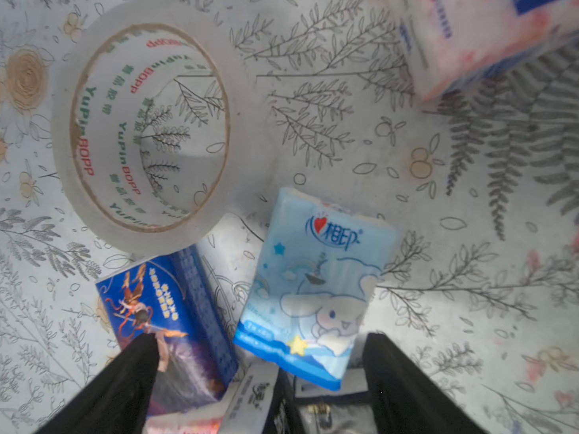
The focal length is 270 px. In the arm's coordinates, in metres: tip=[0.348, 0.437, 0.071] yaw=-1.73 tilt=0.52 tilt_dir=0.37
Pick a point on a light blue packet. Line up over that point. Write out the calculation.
Light blue packet: pixel (316, 287)
Spot straight below the gripper: (276, 320)
Error right in the image ≈ 0.017 m
Error up in the image ≈ 0.016 m
Image right, in the arm's axes = (cos(yaw), sin(yaw)) = (cos(-1.73), sin(-1.73)) = (-0.159, -0.987)
Image up, in the arm's axes = (-sin(yaw), cos(yaw)) = (0.987, -0.159)
Move = error right · image right + error up · image up = 0.017 · (-0.159, -0.987) + 0.016 · (0.987, -0.159) = (0.013, -0.019) m
Goal = tip + move = (0.348, 0.437) + (0.013, -0.019) = (0.361, 0.418) m
Length of the move = √(0.013² + (-0.019)²) = 0.023 m
Lined up already (within 0.02 m)? 0.023 ≥ 0.02, so no
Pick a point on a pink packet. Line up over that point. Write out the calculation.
Pink packet: pixel (501, 20)
Spot straight below the gripper: (276, 320)
Error right in the image ≈ 0.077 m
Error up in the image ≈ 0.106 m
Image right, in the arm's axes = (cos(yaw), sin(yaw)) = (cos(-1.73), sin(-1.73)) = (-0.159, -0.987)
Image up, in the arm's axes = (-sin(yaw), cos(yaw)) = (0.987, -0.159)
Move = error right · image right + error up · image up = 0.077 · (-0.159, -0.987) + 0.106 · (0.987, -0.159) = (0.092, -0.093) m
Goal = tip + move = (0.348, 0.437) + (0.092, -0.093) = (0.440, 0.344) m
Length of the move = √(0.092² + (-0.093)²) = 0.131 m
Lined up already (within 0.02 m)? 0.131 ≥ 0.02, so no
